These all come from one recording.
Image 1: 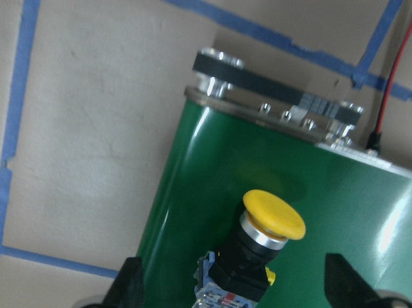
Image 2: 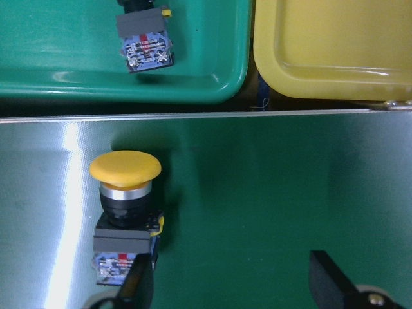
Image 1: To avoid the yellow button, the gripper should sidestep left.
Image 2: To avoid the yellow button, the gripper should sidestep right.
